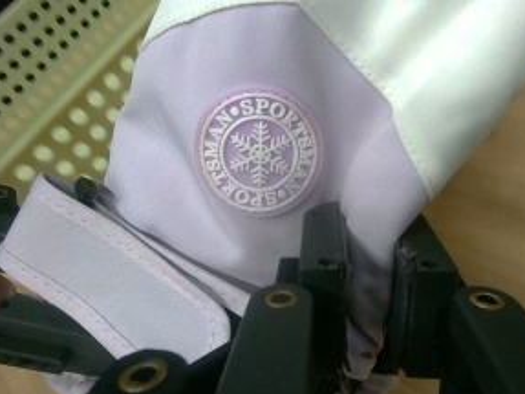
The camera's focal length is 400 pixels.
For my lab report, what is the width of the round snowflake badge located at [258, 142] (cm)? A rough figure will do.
roughly 3 centimeters
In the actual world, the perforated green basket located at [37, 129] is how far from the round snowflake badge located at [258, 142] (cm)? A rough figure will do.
roughly 20 centimeters
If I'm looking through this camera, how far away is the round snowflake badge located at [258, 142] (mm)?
roughly 90 millimeters
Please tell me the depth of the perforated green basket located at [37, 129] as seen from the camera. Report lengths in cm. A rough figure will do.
roughly 22 centimeters
